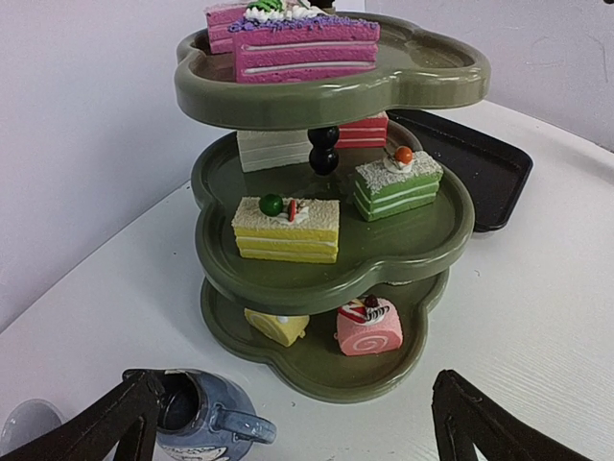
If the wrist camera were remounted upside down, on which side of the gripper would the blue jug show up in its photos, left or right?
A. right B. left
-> A
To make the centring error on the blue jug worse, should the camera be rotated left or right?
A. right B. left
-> A
